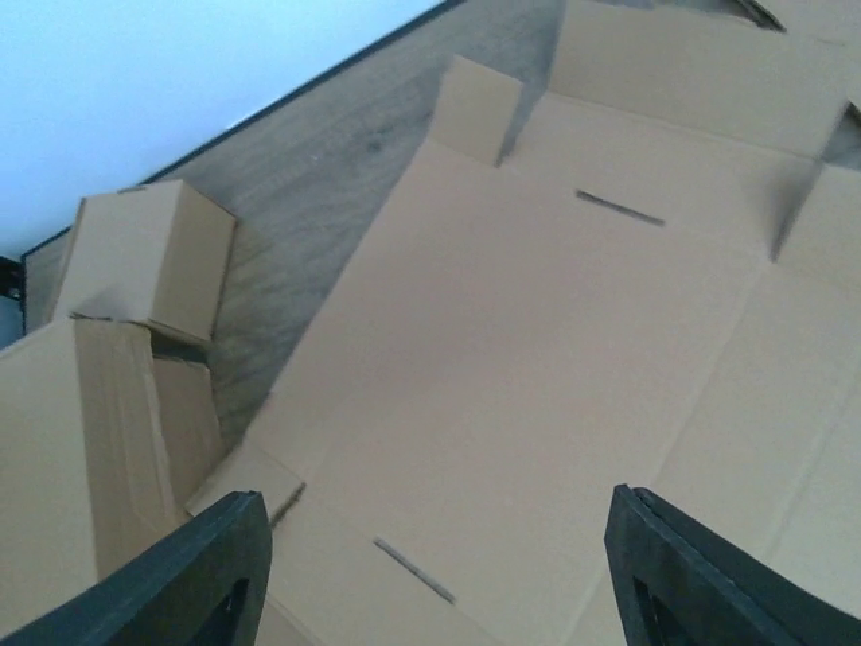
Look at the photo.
- Imagine wiping the image blank with a sideways stroke beginning at the right border. Does the box located at (148, 252) vanish ahead of the centre point?
- no
- Which side edge, left or right, could the box located at (148, 252) reach only after the longer sideways trip?
- right
- Moving the pale cardboard located at (733, 80) away from the photo's centre by pulling: which side is the puller on, right or left?
- right
